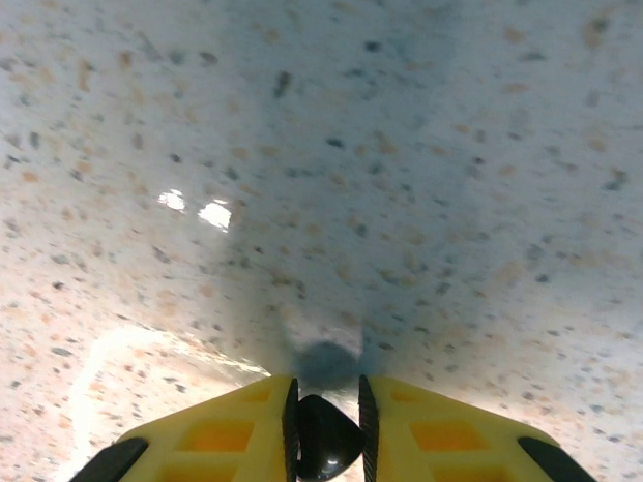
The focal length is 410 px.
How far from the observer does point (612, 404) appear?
92 mm

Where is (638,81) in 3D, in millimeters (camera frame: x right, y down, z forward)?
(48, -24, 61)

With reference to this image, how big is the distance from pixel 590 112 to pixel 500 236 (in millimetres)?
24

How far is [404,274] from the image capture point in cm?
8.0

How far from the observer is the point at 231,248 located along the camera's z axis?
0.080 metres

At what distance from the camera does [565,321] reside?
0.270 feet

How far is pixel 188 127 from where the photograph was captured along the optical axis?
69 mm

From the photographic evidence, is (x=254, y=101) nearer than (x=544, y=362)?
Yes

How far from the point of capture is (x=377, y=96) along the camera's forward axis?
0.065m

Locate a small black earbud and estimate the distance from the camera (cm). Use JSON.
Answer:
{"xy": [323, 439], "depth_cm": 8.7}

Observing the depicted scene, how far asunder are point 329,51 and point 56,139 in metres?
0.051

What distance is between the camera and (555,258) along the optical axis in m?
0.076

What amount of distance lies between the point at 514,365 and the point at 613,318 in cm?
2.2

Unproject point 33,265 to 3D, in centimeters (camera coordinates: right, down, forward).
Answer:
(-6.1, 0.5, 8.5)

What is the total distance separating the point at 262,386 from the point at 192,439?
0.062ft

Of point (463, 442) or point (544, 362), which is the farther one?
point (544, 362)

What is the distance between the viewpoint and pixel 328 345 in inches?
3.52
